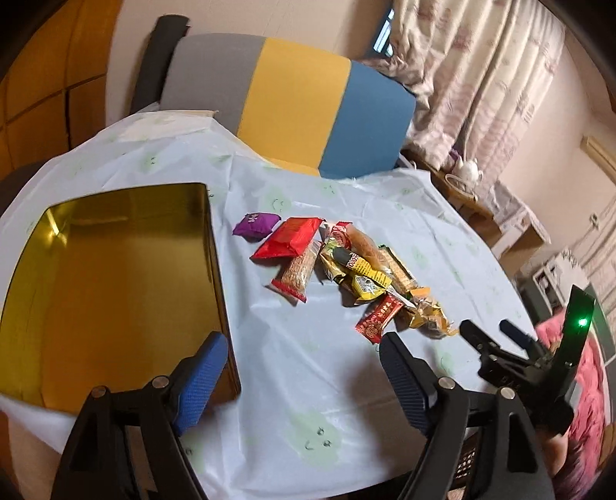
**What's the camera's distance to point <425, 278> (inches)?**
The camera is 15.7in from point <425, 278>.

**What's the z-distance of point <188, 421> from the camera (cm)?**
About 6.4cm.

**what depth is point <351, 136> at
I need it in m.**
Depth: 0.903m.

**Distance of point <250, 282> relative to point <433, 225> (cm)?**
That's roughly 53.7cm.

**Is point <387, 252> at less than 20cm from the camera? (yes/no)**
No

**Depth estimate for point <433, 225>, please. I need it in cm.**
Roughly 57.4cm.

